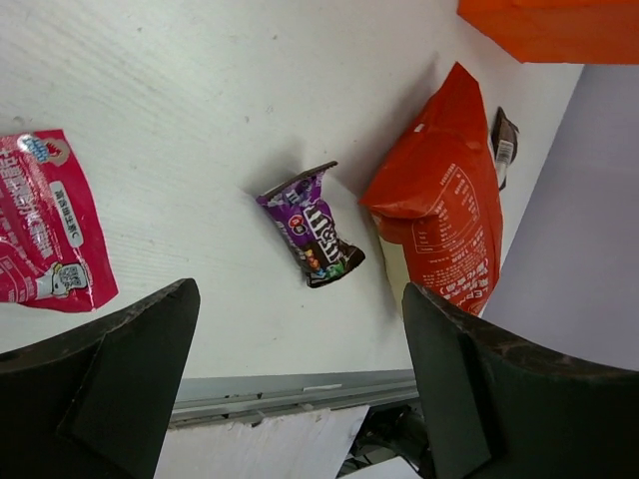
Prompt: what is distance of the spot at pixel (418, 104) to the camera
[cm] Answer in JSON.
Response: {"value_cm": 39}

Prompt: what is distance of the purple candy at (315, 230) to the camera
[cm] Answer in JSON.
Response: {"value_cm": 29}

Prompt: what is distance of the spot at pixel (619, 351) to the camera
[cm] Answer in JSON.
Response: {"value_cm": 67}

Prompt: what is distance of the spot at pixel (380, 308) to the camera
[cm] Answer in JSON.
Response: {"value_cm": 46}

